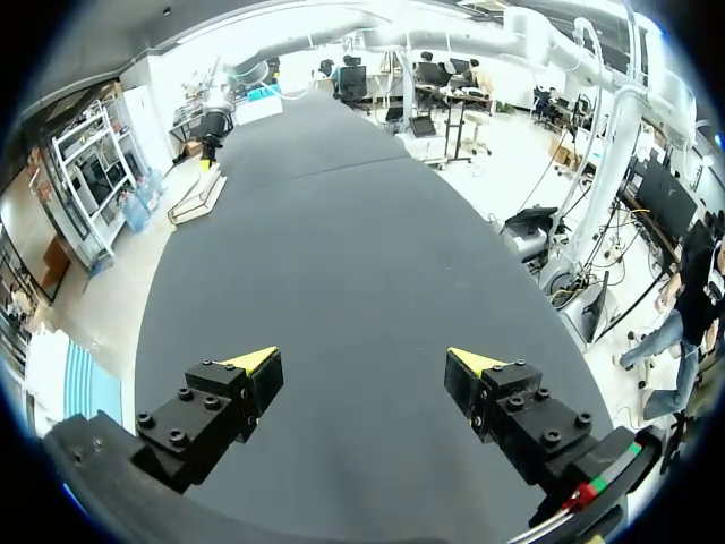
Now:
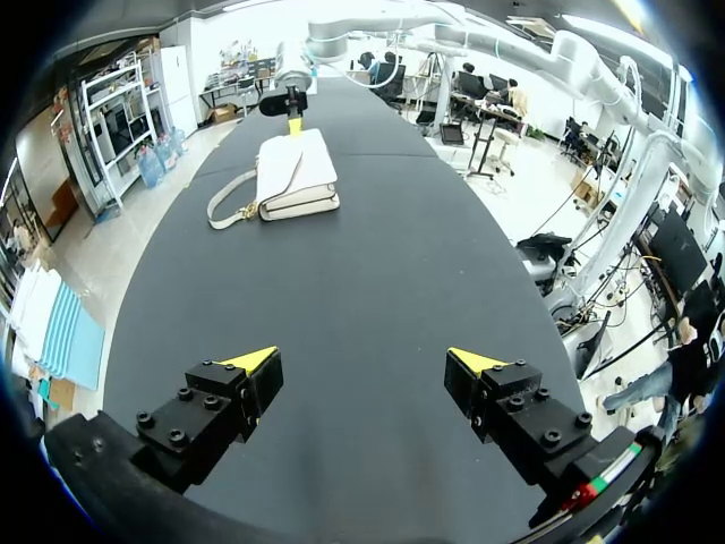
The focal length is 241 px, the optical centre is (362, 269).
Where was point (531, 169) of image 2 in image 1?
[507, 144]
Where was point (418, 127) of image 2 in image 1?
[388, 125]
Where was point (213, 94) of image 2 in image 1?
[183, 128]
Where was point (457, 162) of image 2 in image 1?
[432, 152]
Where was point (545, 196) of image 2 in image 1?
[525, 169]
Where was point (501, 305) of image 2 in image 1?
[491, 293]
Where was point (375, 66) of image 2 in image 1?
[336, 72]
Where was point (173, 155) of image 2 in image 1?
[155, 196]
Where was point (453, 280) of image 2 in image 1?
[441, 278]
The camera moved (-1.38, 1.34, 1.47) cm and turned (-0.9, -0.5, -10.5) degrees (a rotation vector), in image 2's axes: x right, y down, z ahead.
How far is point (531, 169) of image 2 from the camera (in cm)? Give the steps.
Same point in image 1: (507, 144)
Lens distortion: too large to triangulate
Depth by eye ≈ 265.1 cm
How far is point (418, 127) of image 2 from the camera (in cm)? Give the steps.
Same point in image 1: (388, 125)
Lens distortion: too large to triangulate
Depth by eye ≈ 204.0 cm
